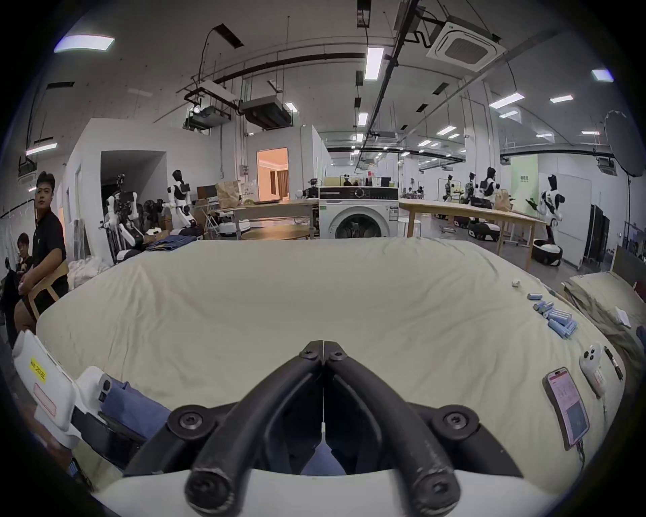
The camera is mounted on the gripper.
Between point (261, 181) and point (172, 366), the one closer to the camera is point (172, 366).
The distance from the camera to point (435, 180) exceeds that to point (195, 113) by two hundred seventy-seven centimetres.
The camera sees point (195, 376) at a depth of twenty-one centimetres.
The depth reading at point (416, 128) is six hundred forty-eight centimetres.
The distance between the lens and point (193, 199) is four hundred forty-eight centimetres.
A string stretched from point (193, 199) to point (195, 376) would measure five hundred eighty-one centimetres.
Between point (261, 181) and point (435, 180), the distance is six hundred sixty-seven centimetres.
